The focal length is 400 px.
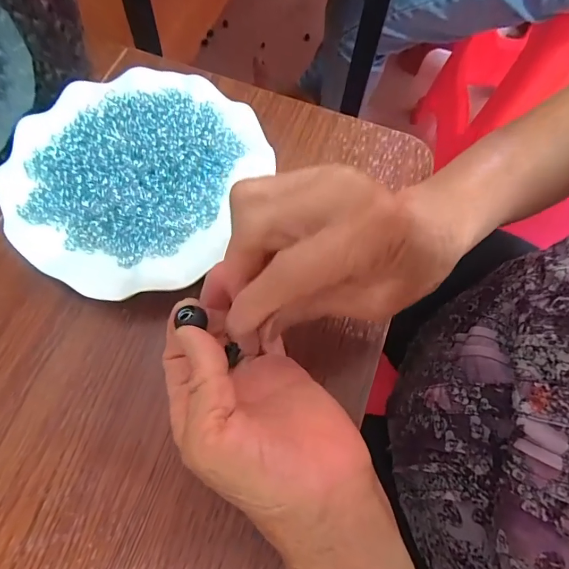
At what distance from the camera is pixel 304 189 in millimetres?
178

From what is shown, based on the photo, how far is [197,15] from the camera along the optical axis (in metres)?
1.221

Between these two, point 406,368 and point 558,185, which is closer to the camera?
point 558,185

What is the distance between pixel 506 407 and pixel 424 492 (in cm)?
8.9

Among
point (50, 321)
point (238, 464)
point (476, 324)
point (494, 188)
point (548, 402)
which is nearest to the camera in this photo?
point (238, 464)

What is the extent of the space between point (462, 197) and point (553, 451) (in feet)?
0.458

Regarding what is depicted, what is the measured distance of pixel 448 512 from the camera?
0.263 metres

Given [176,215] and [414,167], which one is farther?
[414,167]

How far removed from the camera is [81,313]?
266mm

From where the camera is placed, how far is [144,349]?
0.262 meters

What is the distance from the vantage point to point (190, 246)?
0.280m

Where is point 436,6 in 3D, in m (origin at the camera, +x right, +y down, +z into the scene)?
(0.205, -0.371, 0.565)

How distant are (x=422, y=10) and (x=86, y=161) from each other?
1.717ft

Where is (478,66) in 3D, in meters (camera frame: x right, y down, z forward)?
(0.466, -0.519, 0.997)

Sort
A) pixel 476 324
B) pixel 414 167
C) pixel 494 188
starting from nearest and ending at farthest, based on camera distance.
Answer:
pixel 494 188, pixel 476 324, pixel 414 167

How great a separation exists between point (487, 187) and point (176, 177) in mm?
201

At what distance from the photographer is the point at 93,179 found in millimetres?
270

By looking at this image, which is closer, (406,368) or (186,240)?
(186,240)

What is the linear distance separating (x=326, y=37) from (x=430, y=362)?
2.485 feet

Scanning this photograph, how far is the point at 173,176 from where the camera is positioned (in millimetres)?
286

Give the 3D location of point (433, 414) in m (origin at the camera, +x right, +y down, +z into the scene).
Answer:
(0.112, 0.099, 0.291)

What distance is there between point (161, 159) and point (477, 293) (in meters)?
0.270

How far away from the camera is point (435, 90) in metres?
1.058
